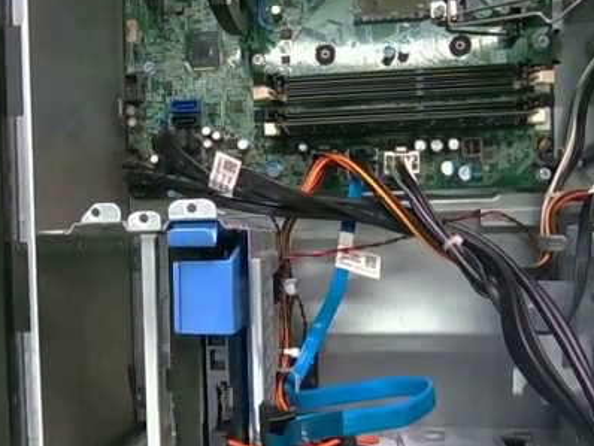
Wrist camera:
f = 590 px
Question: Depth estimate for the surface at <157, 175>, please. Answer in mm.
Answer: 305 mm

Question: Depth estimate for the surface at <117, 281>, please. Answer in mm.
Answer: 340 mm

Question: Distance of the surface at <248, 79> from the lens, in mm?
Answer: 352 mm

